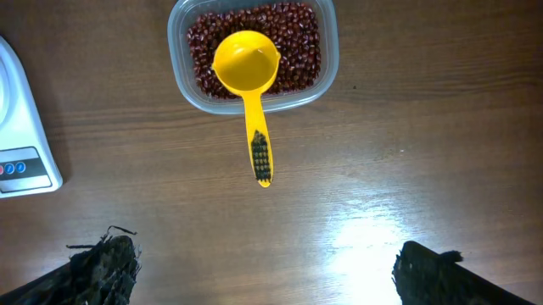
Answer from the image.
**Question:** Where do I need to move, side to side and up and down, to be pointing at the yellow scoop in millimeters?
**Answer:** left: 23 mm and up: 44 mm

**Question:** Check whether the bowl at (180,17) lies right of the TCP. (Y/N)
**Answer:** N

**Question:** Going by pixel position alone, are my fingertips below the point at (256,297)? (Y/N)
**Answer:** N

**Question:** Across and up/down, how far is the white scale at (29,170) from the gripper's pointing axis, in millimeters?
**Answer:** left: 302 mm and down: 92 mm

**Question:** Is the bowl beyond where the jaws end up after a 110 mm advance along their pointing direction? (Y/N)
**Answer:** Y

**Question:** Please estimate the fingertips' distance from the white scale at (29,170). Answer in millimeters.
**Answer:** 389 mm

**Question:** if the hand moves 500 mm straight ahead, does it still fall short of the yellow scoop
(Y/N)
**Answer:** N

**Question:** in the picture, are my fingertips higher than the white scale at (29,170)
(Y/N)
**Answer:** N

